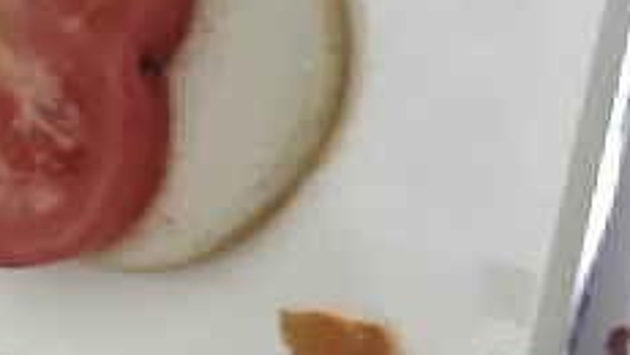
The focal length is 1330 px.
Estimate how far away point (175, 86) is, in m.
0.255
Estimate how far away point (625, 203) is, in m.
0.252
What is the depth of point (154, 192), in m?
0.258
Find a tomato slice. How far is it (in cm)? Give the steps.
Location: (23, 162)
Endpoints: (22, 266), (25, 59)
Apparent size = √((25 − 22)² + (266 − 59)²) = 207 px
Real size ≈ 3.9 cm
Depth = focal length × real size / apparent size = 1330 × 3.9 / 207 = 25.1 cm
